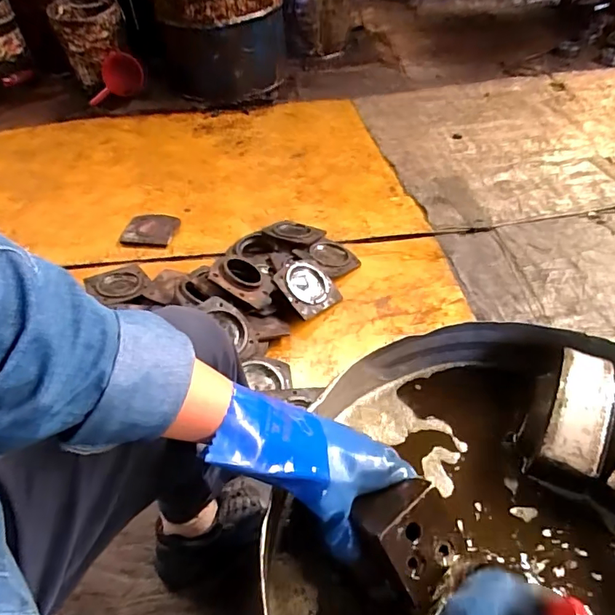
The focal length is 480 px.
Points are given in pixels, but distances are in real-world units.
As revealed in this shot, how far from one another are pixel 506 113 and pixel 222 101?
55.73 inches

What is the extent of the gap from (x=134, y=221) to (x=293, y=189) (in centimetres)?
55.5

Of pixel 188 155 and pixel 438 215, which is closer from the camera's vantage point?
pixel 438 215

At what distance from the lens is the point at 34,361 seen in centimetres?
29.5

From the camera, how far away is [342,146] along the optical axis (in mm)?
1950

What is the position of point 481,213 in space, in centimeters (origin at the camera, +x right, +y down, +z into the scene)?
(54.3, -29.7, 149.0)

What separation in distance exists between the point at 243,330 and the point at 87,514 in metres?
0.61

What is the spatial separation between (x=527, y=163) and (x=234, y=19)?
164.6 cm

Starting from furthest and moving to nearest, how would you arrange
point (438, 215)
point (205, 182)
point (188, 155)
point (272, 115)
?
point (272, 115)
point (188, 155)
point (205, 182)
point (438, 215)

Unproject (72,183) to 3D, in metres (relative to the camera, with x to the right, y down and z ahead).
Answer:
(-0.949, -0.504, 1.908)

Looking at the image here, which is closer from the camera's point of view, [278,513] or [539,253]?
[278,513]

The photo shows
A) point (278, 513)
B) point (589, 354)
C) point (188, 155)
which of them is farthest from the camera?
point (188, 155)

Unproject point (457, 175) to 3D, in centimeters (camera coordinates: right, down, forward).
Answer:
(52.8, -46.7, 167.8)

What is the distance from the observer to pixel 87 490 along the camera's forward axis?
0.44 meters

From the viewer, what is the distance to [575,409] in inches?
21.34

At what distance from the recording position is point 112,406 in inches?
13.80

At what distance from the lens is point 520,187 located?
5.305 feet

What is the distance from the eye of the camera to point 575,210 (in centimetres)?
149.7

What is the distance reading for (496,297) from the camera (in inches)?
48.56

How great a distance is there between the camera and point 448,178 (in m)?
1.67

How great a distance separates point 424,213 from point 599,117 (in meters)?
1.15

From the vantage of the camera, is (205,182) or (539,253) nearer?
(539,253)

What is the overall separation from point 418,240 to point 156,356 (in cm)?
115.7
